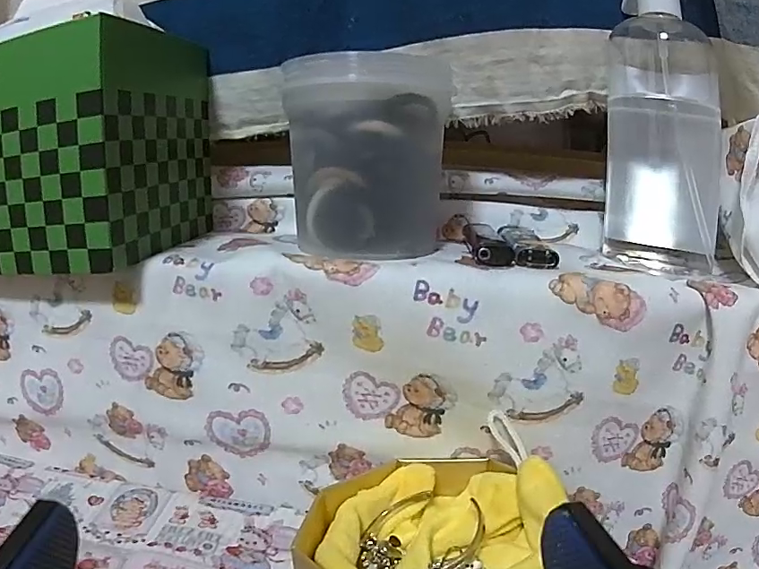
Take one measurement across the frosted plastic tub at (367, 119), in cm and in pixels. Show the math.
Actual size ≈ 7.8 cm
Edge pixels: (291, 155), (441, 155)
Size in pixels = 441 − 291 = 150 px
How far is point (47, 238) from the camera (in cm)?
26.3
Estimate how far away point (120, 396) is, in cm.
30.6
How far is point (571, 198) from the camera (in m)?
0.329
